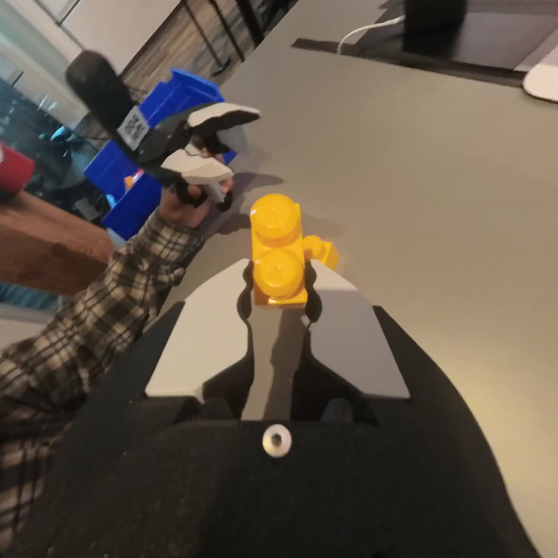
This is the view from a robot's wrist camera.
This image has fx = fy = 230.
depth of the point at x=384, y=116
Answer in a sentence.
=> In this image, the depth of the point at x=384, y=116 is roughly 0.330 m.
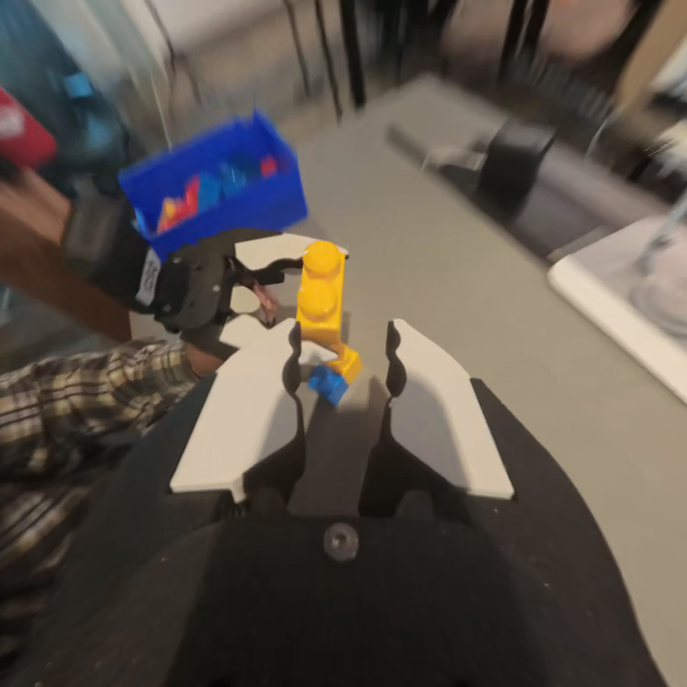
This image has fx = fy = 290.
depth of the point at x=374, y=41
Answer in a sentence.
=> In this image, the depth of the point at x=374, y=41 is roughly 2.409 m.
